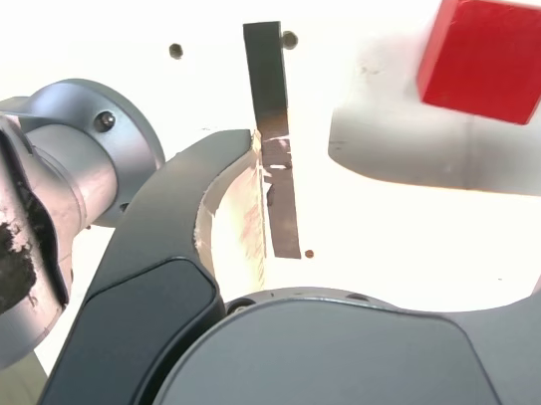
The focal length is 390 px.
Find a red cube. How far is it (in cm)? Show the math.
Position in the image: (492, 56)
Edge pixels: (483, 115), (507, 3)
Apparent size = sqrt((507 - 483)**2 + (115 - 3)**2) = 115 px
Physical size ~ 4.4 cm
Distance from the camera = focal length * physical size / apparent size = 390 * 4.4 / 115 = 14.9 cm
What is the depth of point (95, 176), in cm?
22.4
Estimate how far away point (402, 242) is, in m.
0.234
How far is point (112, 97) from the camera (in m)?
0.237
